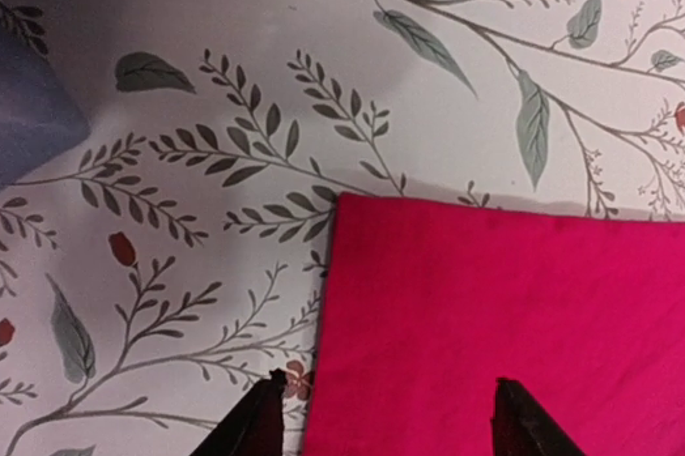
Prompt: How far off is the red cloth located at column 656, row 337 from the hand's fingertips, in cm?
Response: 15.7

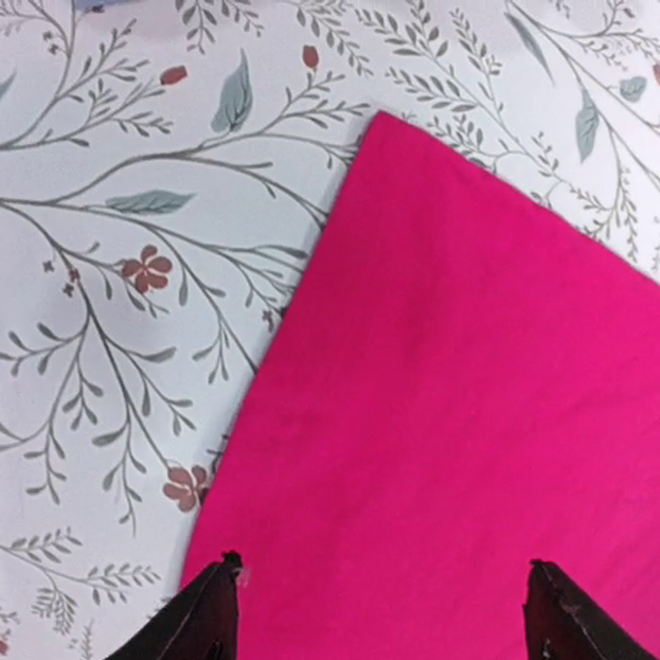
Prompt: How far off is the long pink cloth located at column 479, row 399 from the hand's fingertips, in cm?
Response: 11.1

